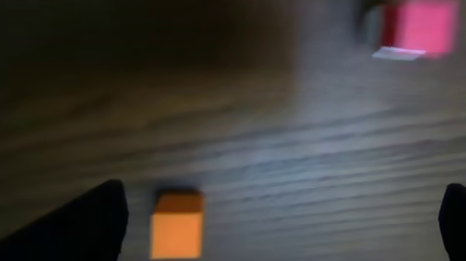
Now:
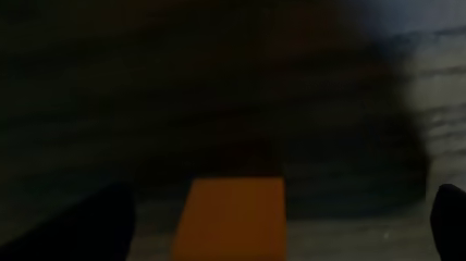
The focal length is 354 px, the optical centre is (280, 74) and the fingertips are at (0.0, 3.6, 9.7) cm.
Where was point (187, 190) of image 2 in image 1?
[160, 195]
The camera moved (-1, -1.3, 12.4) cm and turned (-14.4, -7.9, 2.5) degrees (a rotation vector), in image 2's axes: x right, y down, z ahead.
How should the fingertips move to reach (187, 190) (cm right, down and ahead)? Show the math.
Same point in image 1: (160, 195)
Lens distortion: small
With the camera's turn undone = (160, 195) rotated by (14.4, 7.9, -2.5) degrees = (220, 103)
Parallax in y = 103 - 190 = -87 px
Pixels from centre = 103 - 74 = 29 px
Depth = (focal length * move down - pixels from centre * move ahead) / parallax = (354 * (-1.3) - 29 * 12.4) / (-87) = (-460.2 - 359.6) / (-87) = -819.8 / (-87) = 9.4 cm
Right of the camera = (x - centre x) * depth / focal length = (187 - 280) * 9.4 / 354 = -2.5 cm
Down from the camera = (y - centre y) * depth / focal length = (190 - 74) * 9.4 / 354 = 3.1 cm
Offset = (right, down, depth) - fingertips = (-2.5, 3.1, 9.4) - (0.0, 3.6, 9.7) = (-2.5, -0.5, -0.3) cm
Is that point where the fingertips would close? maybe
